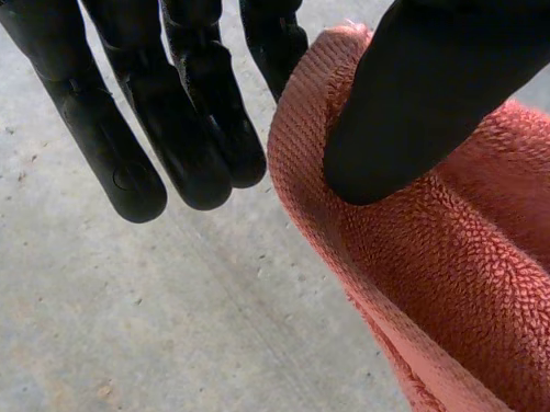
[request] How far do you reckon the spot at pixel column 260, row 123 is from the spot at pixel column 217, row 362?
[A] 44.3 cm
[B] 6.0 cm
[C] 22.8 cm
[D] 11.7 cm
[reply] A
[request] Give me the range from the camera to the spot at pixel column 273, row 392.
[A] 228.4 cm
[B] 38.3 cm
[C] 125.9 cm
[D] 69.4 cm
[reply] D
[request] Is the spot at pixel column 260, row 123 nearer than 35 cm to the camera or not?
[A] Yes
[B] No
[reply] B
